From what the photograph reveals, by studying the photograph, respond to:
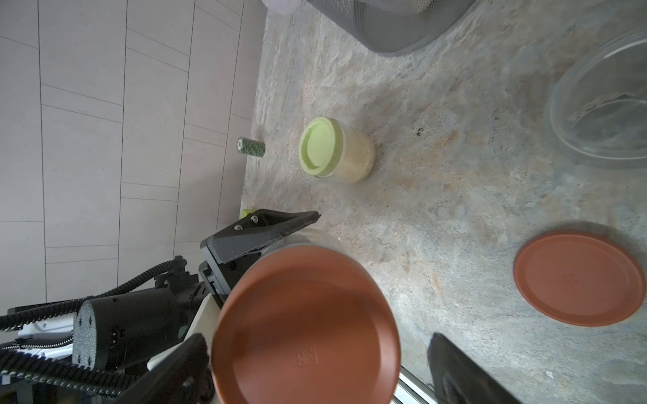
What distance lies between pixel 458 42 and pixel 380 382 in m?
0.384

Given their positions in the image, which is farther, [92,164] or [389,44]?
[92,164]

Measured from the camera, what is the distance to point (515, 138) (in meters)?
0.258

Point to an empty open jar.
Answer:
(602, 104)

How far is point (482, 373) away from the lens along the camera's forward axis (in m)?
0.069

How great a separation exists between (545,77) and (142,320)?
45.8cm

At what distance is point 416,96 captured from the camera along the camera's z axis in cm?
34.1

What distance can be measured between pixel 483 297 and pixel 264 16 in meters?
0.871

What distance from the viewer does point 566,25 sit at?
0.760 feet

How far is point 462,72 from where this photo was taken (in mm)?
298

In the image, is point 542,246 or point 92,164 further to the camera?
point 92,164

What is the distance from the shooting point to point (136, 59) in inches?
21.78

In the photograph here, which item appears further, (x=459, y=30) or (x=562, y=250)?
(x=459, y=30)

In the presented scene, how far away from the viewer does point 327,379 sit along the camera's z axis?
9.6 cm

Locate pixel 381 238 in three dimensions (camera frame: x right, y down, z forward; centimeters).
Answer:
(11.4, 3.8, 38.0)

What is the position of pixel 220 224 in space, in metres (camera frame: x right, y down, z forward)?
(-0.330, 0.033, 0.803)

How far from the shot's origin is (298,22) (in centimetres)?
55.1

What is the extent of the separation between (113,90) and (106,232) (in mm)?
339
